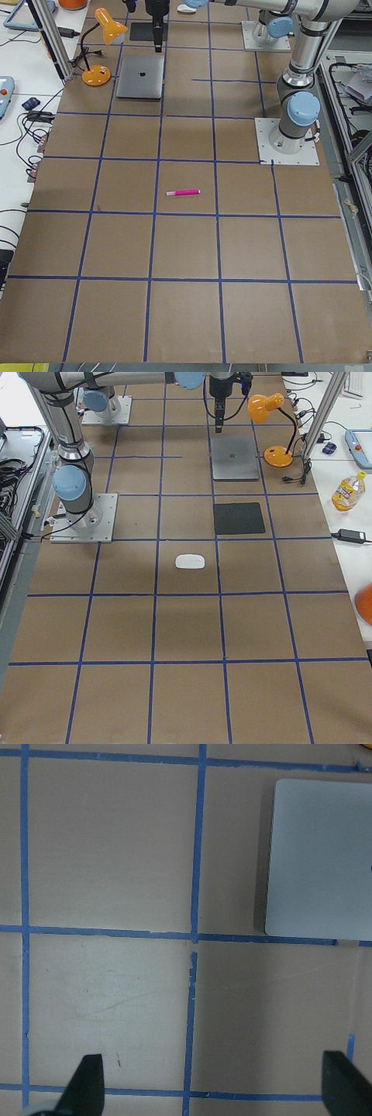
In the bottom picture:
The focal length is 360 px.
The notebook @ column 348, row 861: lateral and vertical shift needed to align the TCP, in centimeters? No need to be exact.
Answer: right 21 centimeters / up 12 centimeters
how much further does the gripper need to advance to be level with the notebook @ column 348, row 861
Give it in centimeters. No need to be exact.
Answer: 36 centimeters
